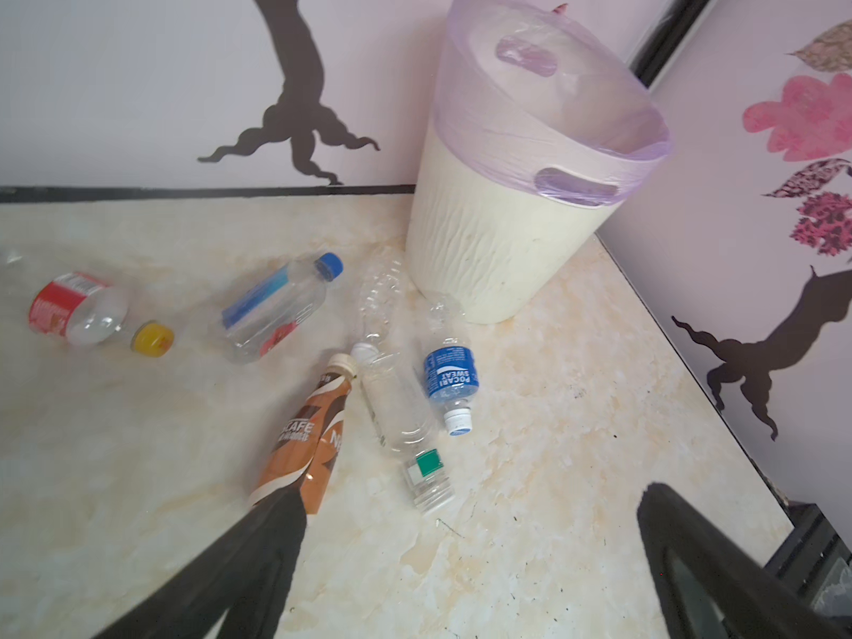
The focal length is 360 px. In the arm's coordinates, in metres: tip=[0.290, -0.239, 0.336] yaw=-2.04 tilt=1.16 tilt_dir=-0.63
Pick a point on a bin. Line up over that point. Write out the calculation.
Bin: at (493, 243)
Going straight down, the gripper lands at: (352, 577)
Offset right in the picture ≈ 0.086 m
Offset up in the picture ≈ 0.280 m
Picture right, in the arm's axes = (cos(yaw), sin(yaw)) = (cos(-2.04), sin(-2.04)) = (-0.452, -0.892)
Picture up, in the arm's axes = (-sin(yaw), cos(yaw)) = (0.892, -0.452)
Move = offset right * picture right + offset up * picture up = 0.086 * (-0.452, -0.892) + 0.280 * (0.892, -0.452) = (0.211, -0.203) m
Goal = tip + move = (0.290, -0.239) + (0.211, -0.203) = (0.501, -0.442) m
Distance to move = sqrt(0.211^2 + (-0.203)^2) = 0.293 m
Lined up before the move (within 0.02 m)? 0.293 >= 0.02, so no
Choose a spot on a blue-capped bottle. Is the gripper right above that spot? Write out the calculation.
Blue-capped bottle: at (275, 310)
Going straight down, the gripper lands at: (352, 577)
Offset right in the picture ≈ -0.130 m
Offset up in the picture ≈ 0.222 m
Picture right, in the arm's axes = (cos(yaw), sin(yaw)) = (cos(-2.04), sin(-2.04)) = (-0.452, -0.892)
Picture up, in the arm's axes = (-sin(yaw), cos(yaw)) = (0.892, -0.452)
Move = offset right * picture right + offset up * picture up = -0.130 * (-0.452, -0.892) + 0.222 * (0.892, -0.452) = (0.257, 0.016) m
Goal = tip + move = (0.290, -0.239) + (0.257, 0.016) = (0.547, -0.223) m
Distance to move = sqrt(0.257^2 + 0.016^2) = 0.257 m
Lined up (within 0.02 m)? 0.257 >= 0.02, so no
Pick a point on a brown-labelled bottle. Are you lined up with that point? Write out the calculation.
Brown-labelled bottle: at (306, 437)
Going straight down, the gripper lands at: (352, 577)
Offset right in the picture ≈ -0.065 m
Offset up in the picture ≈ 0.095 m
Picture right, in the arm's axes = (cos(yaw), sin(yaw)) = (cos(-2.04), sin(-2.04)) = (-0.452, -0.892)
Picture up, in the arm's axes = (-sin(yaw), cos(yaw)) = (0.892, -0.452)
Move = offset right * picture right + offset up * picture up = -0.065 * (-0.452, -0.892) + 0.095 * (0.892, -0.452) = (0.114, 0.015) m
Goal = tip + move = (0.290, -0.239) + (0.114, 0.015) = (0.404, -0.224) m
Distance to move = sqrt(0.114^2 + 0.015^2) = 0.115 m
Lined up (within 0.02 m)? 0.115 >= 0.02, so no
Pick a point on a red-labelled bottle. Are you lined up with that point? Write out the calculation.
Red-labelled bottle: at (70, 310)
Going straight down, the gripper lands at: (352, 577)
Offset right in the picture ≈ -0.282 m
Offset up in the picture ≈ 0.173 m
Picture right, in the arm's axes = (cos(yaw), sin(yaw)) = (cos(-2.04), sin(-2.04)) = (-0.452, -0.892)
Picture up, in the arm's axes = (-sin(yaw), cos(yaw)) = (0.892, -0.452)
Move = offset right * picture right + offset up * picture up = -0.282 * (-0.452, -0.892) + 0.173 * (0.892, -0.452) = (0.282, 0.173) m
Goal = tip + move = (0.290, -0.239) + (0.282, 0.173) = (0.572, -0.066) m
Distance to move = sqrt(0.282^2 + 0.173^2) = 0.331 m
Lined up (within 0.02 m)? 0.331 >= 0.02, so no
